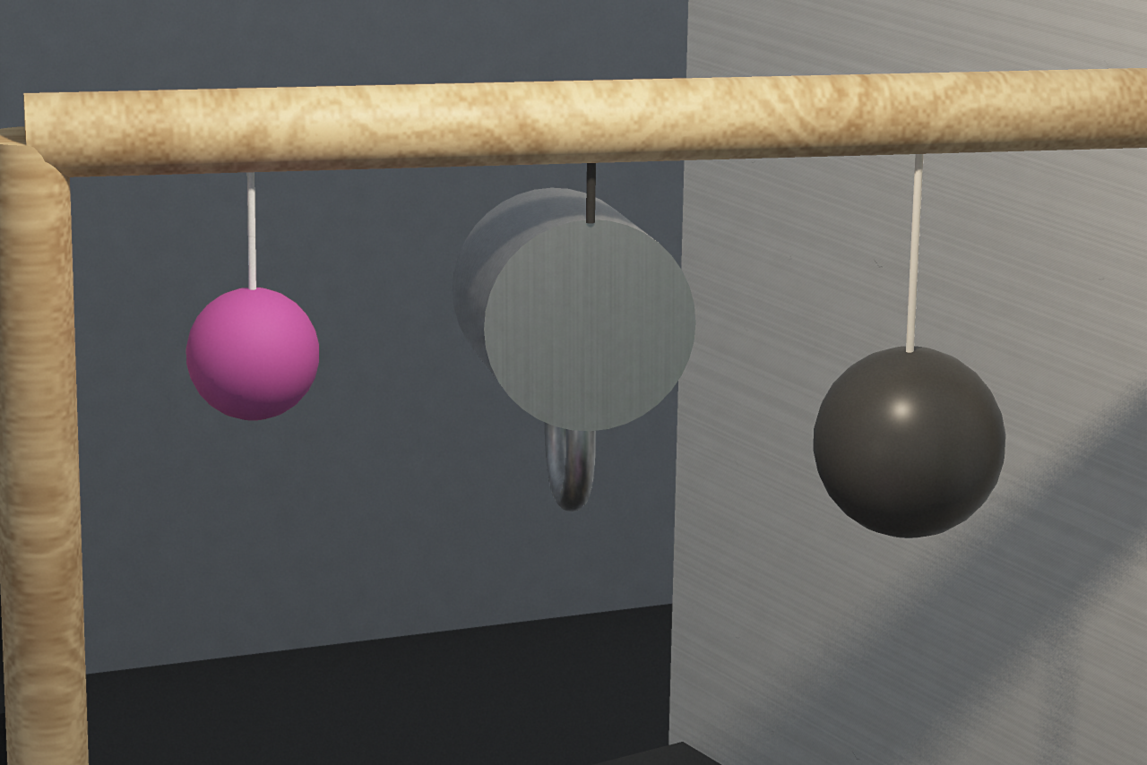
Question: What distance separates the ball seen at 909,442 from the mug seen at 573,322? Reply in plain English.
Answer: It's about 118 millimeters.

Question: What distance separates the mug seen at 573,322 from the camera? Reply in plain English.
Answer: Its depth is about 1043 millimeters.

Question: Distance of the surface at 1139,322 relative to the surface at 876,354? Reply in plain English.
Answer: approx 233 millimeters

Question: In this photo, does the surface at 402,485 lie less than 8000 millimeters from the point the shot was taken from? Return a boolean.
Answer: true

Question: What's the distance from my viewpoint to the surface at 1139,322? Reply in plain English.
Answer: The depth is 1274 millimeters.

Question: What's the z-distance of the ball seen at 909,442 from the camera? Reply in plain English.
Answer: Approximately 1050 millimeters.

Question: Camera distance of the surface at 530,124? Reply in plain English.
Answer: Looks like 1011 millimeters.

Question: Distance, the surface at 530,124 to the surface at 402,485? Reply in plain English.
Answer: Straight line: 2911 millimeters.

